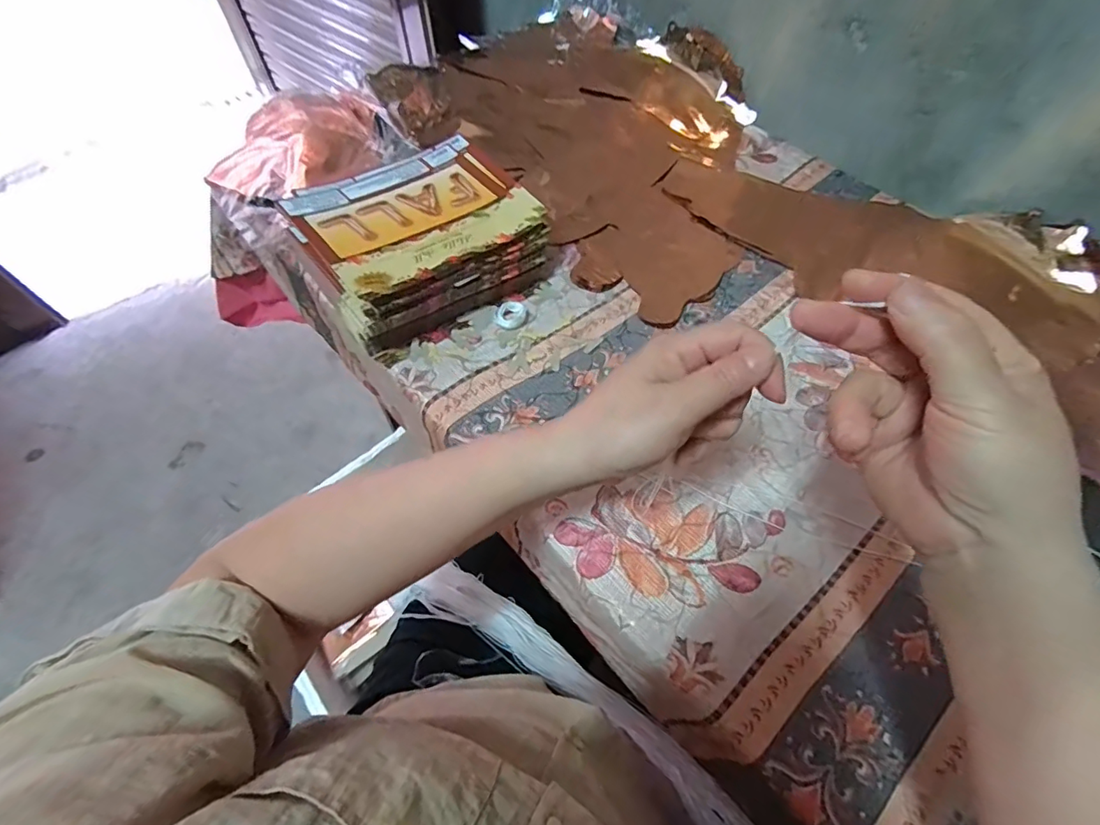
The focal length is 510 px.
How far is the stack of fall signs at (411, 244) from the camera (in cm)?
51.8
